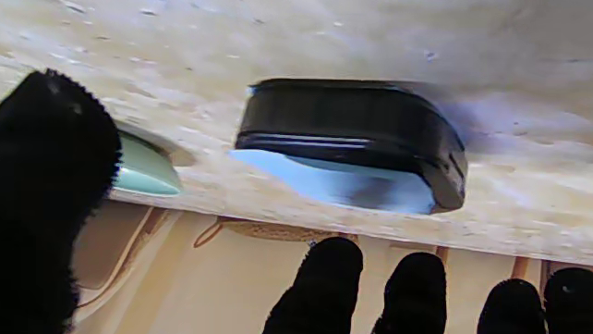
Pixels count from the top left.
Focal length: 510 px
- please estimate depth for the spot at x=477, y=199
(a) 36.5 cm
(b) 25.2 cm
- (b)
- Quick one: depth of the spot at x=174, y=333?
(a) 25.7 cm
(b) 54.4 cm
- (b)
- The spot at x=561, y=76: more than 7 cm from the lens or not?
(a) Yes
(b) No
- (a)
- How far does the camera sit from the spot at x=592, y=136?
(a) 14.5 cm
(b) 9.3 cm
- (a)
